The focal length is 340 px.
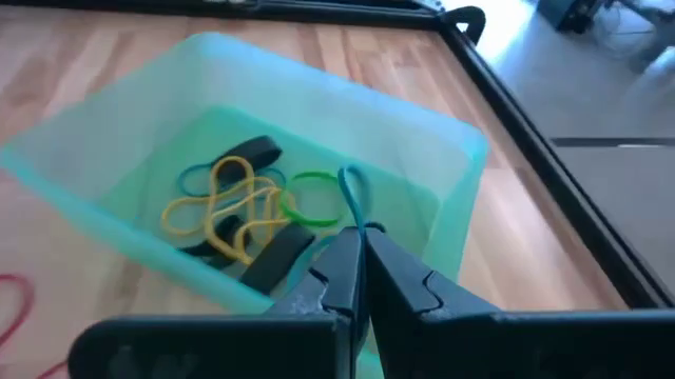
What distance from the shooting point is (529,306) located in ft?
0.780

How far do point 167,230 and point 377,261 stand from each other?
0.657 ft

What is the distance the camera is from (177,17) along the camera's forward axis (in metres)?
0.442

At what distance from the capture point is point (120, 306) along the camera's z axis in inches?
8.01

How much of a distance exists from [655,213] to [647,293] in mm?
1786

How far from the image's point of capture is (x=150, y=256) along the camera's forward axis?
209 mm

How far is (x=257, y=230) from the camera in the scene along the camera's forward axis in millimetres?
243

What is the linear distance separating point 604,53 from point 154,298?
344.7cm

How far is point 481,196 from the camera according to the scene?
0.302 m

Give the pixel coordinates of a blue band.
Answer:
(351,195)

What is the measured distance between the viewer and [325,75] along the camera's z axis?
27.8 cm

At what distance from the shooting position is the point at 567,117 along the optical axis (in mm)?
1968

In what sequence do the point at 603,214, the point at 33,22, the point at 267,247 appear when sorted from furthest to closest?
the point at 33,22, the point at 603,214, the point at 267,247

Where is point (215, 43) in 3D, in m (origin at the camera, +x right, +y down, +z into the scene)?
(-0.105, -0.127, 0.300)

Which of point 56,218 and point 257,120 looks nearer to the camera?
point 56,218

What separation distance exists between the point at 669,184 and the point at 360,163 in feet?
6.977

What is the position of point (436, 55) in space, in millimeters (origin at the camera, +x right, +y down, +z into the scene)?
(136, -180, 464)

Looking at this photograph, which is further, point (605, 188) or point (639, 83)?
point (639, 83)
